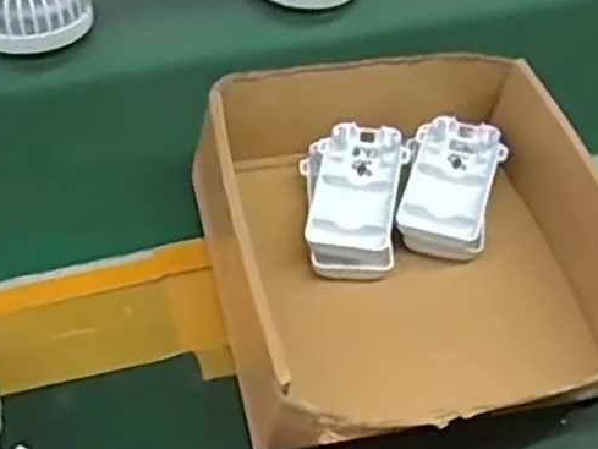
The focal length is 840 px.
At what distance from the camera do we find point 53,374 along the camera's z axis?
0.418m

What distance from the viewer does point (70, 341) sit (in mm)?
431

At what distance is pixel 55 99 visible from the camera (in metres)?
0.612

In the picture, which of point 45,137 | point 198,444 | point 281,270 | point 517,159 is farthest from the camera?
point 45,137

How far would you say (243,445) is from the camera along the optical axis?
1.327 feet

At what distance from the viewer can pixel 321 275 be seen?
463 millimetres

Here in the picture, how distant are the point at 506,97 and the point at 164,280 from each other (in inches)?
9.00

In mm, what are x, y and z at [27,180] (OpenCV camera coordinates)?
(-199, -32, 609)

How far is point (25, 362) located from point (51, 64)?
0.269 m

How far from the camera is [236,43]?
64.8cm

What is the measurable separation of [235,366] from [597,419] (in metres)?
0.184

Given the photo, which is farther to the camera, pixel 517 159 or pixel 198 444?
pixel 517 159

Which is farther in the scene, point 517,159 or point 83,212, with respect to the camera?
point 83,212

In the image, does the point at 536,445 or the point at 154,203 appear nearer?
the point at 536,445

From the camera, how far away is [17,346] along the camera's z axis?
1.386ft

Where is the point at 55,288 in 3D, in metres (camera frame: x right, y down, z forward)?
(-0.133, 0.035, 0.455)

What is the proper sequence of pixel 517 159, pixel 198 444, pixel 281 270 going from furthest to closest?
pixel 517 159
pixel 281 270
pixel 198 444

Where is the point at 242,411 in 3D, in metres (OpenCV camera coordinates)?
(-0.028, 0.092, 0.415)

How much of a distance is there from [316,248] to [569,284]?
0.468 feet

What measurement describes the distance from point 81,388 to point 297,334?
0.373 ft

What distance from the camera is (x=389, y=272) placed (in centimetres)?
47.3

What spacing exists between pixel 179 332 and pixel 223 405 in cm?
4.9

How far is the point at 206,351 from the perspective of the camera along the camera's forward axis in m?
0.436
